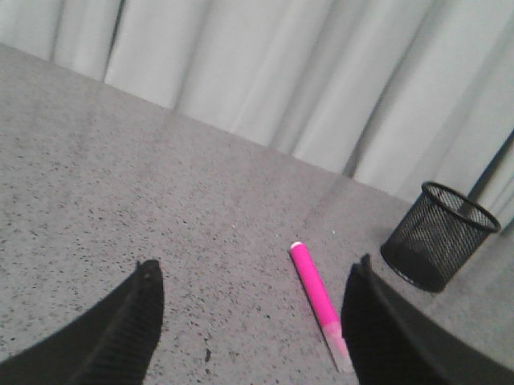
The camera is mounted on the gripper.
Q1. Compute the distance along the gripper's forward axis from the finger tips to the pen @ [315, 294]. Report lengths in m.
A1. 0.180

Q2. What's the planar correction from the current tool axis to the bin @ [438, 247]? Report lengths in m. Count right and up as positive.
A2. 0.191, -0.141

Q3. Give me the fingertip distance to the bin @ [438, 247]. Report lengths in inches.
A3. 13.9

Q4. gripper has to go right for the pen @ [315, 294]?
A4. Yes

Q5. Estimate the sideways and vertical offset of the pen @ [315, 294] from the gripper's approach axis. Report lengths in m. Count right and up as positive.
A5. 0.052, -0.139

